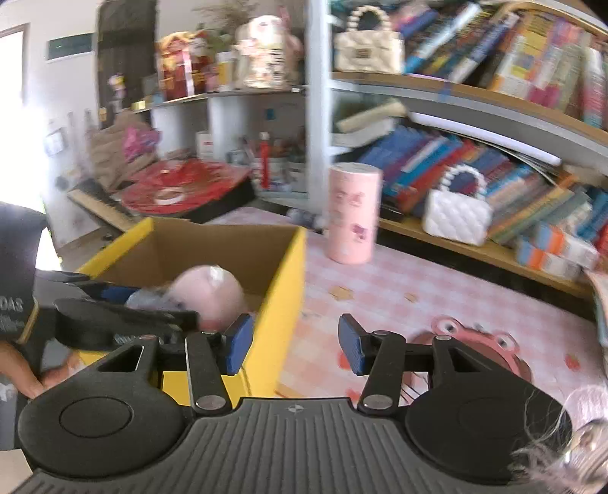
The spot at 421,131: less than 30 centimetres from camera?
No.
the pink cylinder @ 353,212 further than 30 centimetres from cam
Yes.
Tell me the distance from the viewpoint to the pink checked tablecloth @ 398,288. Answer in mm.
430 millimetres.
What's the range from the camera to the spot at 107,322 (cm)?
14.3 centimetres.
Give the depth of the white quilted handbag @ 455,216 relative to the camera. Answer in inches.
17.9 inches.
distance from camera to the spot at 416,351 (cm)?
8.4 centimetres.
